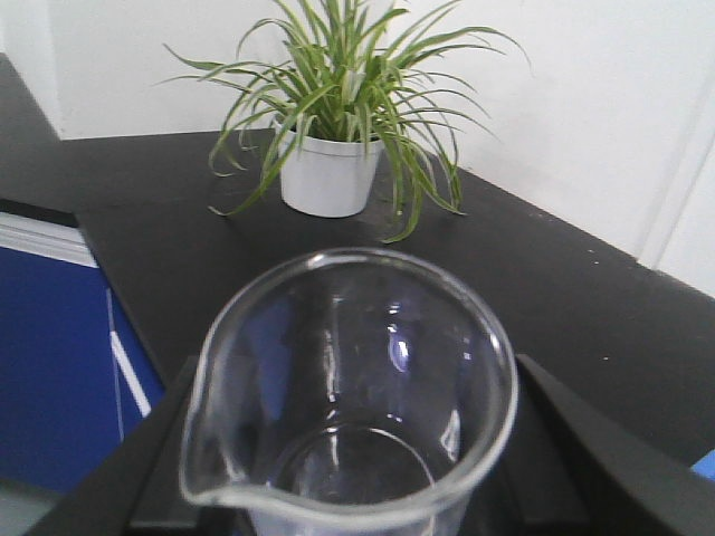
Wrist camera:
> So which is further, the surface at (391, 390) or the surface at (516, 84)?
The surface at (516, 84).
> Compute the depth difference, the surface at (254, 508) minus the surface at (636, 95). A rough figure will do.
-32 in.
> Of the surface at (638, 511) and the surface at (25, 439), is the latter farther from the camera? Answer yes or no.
Yes.
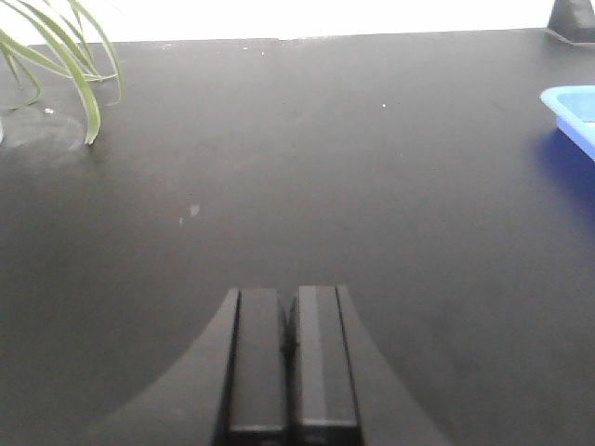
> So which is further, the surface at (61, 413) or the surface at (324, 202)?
The surface at (324, 202).
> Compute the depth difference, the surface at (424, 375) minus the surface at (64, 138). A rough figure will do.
-9 in.
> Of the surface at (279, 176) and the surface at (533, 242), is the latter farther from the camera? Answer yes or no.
No.
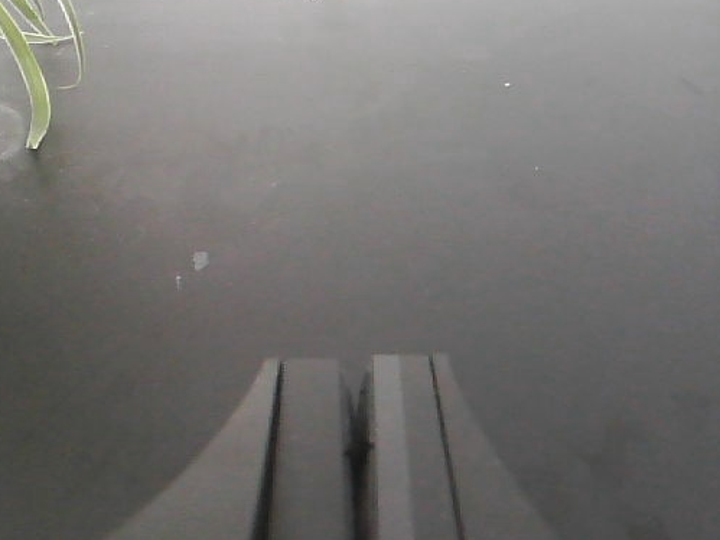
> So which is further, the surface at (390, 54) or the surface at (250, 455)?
The surface at (390, 54).
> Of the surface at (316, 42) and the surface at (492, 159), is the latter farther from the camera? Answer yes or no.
No.
